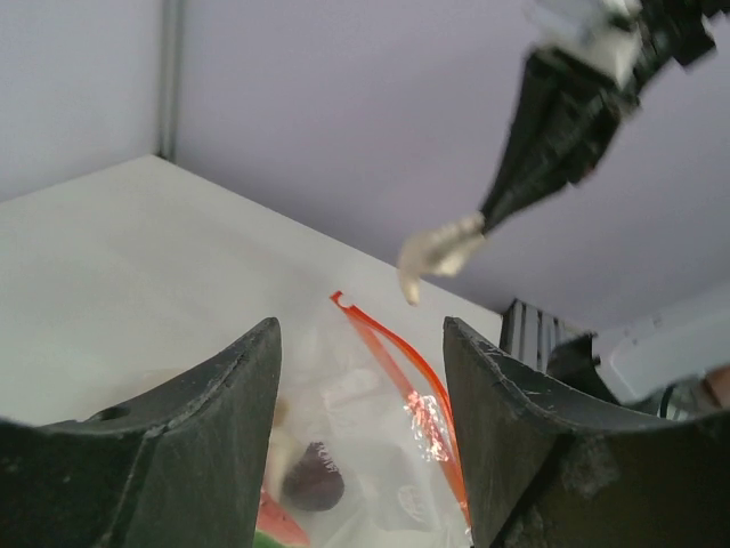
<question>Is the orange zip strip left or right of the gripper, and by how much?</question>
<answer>left 0.6 centimeters</answer>
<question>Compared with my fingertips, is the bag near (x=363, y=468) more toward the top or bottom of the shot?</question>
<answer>bottom</answer>
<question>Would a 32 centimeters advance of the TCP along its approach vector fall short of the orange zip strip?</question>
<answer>no</answer>
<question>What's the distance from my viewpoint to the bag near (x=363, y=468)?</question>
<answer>30.7 centimeters</answer>
